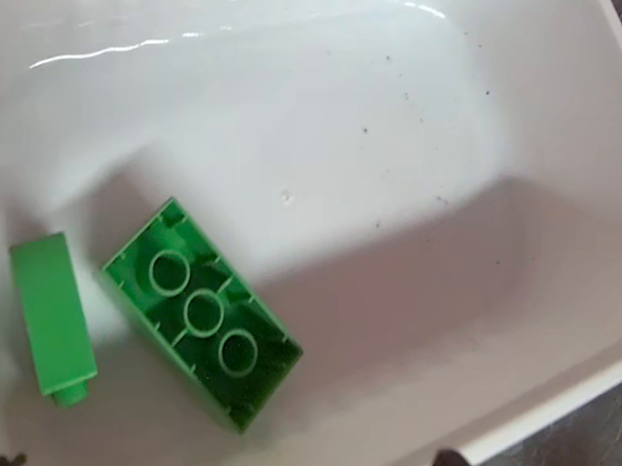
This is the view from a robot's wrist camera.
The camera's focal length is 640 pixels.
> which is nearer, the surface at (511, 360) or the surface at (124, 271)
surface at (124, 271)
> How far is the surface at (116, 451) from where the picture was taken? (Unit: centimeters) No need to be exact.
21
> what is distance of the surface at (529, 83) to the camera
(Unit: centimeters) No need to be exact.
28
> Say how far the surface at (124, 271) is from the surface at (608, 163). (Unit: centimeters) No need to be exact.
19
> Identify the one closer to the camera: the surface at (24, 85) or the surface at (269, 138).
surface at (24, 85)
> Compute the depth of the surface at (608, 163) in camera coordinates. (Unit: centimeters) No need to be exact.
26
